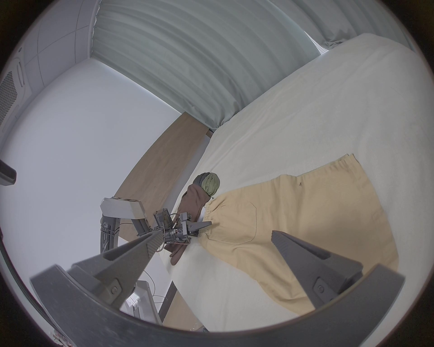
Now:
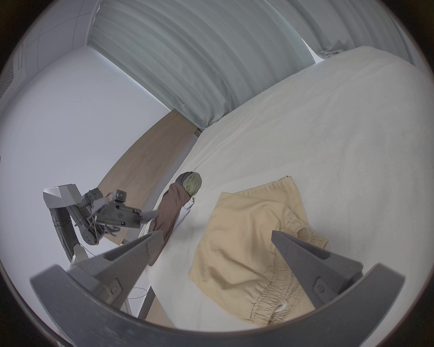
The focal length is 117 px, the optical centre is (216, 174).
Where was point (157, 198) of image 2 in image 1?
[175, 199]
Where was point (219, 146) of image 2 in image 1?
[233, 146]
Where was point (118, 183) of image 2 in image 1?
[136, 188]
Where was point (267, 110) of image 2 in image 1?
[279, 107]
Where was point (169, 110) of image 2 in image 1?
[179, 113]
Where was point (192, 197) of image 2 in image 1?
[212, 197]
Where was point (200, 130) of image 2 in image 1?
[212, 131]
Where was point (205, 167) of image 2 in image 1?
[221, 167]
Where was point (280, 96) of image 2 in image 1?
[290, 91]
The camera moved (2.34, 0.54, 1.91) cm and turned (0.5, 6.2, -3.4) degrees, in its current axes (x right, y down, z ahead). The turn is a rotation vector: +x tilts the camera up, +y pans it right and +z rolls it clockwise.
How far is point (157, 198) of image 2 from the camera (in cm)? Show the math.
In image 1: (175, 199)
Lens distortion: too large to triangulate
Estimated depth: about 96.4 cm
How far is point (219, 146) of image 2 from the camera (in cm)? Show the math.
In image 1: (233, 146)
Lens distortion: small
Without the rotation = (233, 146) rotated by (-0.5, -6.2, 3.4) degrees = (222, 148)
Disparity in x = 222 - 219 = 3 px, too small to triangulate
Estimated depth: about 68.7 cm
